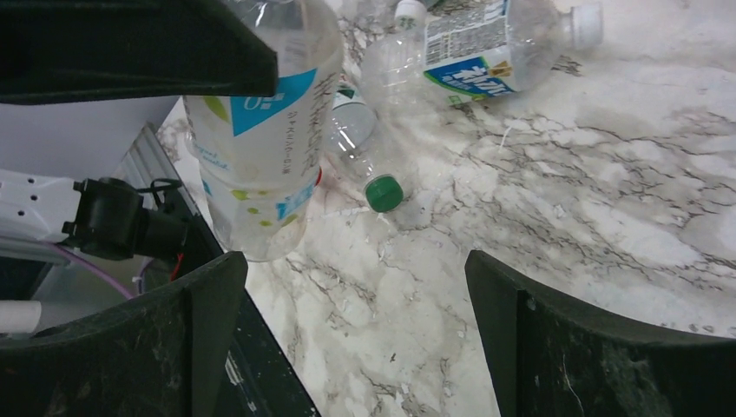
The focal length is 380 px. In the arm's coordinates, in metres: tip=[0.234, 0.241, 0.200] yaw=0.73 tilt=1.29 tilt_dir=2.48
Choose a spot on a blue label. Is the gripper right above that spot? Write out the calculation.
Blue label: at (253, 109)
Spot straight below the gripper: (483, 304)
Error right in the image ≈ -0.008 m
Error up in the image ≈ 0.043 m
Image right, in the arm's axes = (cos(yaw), sin(yaw)) = (cos(0.73), sin(0.73)) = (0.745, 0.667)
Image up, in the arm's axes = (-sin(yaw), cos(yaw)) = (-0.667, 0.745)
Move = error right · image right + error up · image up = -0.008 · (0.745, 0.667) + 0.043 · (-0.667, 0.745) = (-0.035, 0.027) m
New position = tip + move = (0.234, 0.241) + (-0.035, 0.027) = (0.199, 0.268) m
Distance to move = √((-0.035)² + 0.027²) = 0.044 m
Lined up (within 0.02 m)? 0.044 ≥ 0.02, so no
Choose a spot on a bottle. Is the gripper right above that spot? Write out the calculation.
Bottle: at (256, 134)
Spot straight below the gripper: (483, 304)
Error right in the image ≈ -0.018 m
Error up in the image ≈ 0.041 m
Image right, in the arm's axes = (cos(yaw), sin(yaw)) = (cos(0.73), sin(0.73)) = (0.745, 0.667)
Image up, in the arm's axes = (-sin(yaw), cos(yaw)) = (-0.667, 0.745)
Move = error right · image right + error up · image up = -0.018 · (0.745, 0.667) + 0.041 · (-0.667, 0.745) = (-0.041, 0.019) m
New position = tip + move = (0.234, 0.241) + (-0.041, 0.019) = (0.193, 0.260) m
Distance to move = √((-0.041)² + 0.019²) = 0.045 m
Lined up (within 0.02 m)? 0.045 ≥ 0.02, so no
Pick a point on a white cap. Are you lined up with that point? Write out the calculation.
White cap: at (583, 34)
Spot straight below the gripper: (483, 304)
Error right in the image ≈ 0.108 m
Error up in the image ≈ 0.178 m
Image right, in the arm's axes = (cos(yaw), sin(yaw)) = (cos(0.73), sin(0.73)) = (0.745, 0.667)
Image up, in the arm's axes = (-sin(yaw), cos(yaw)) = (-0.667, 0.745)
Move = error right · image right + error up · image up = 0.108 · (0.745, 0.667) + 0.178 · (-0.667, 0.745) = (-0.038, 0.205) m
New position = tip + move = (0.234, 0.241) + (-0.038, 0.205) = (0.196, 0.446) m
Distance to move = √((-0.038)² + 0.205²) = 0.208 m
Lined up (within 0.02 m)? 0.208 ≥ 0.02, so no
